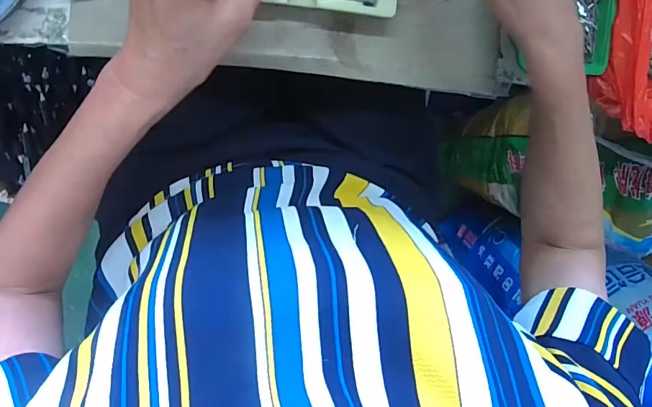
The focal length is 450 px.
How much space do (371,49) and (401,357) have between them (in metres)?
0.22

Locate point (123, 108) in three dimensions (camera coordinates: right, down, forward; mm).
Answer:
(-109, -50, 219)

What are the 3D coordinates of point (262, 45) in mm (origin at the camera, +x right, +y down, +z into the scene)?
(-45, -116, 311)

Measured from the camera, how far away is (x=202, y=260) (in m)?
0.22

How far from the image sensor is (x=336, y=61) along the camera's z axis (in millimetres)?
323

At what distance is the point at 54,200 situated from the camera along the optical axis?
23.3cm

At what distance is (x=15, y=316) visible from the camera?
23.7cm

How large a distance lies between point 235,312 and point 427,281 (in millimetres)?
97

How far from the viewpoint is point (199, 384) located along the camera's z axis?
0.17 meters

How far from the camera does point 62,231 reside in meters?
0.25

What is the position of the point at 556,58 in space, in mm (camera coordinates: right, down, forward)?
(138, -75, 224)

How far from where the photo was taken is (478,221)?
3.715 ft

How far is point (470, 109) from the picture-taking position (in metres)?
1.20

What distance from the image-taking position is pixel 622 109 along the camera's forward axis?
1.133 ft
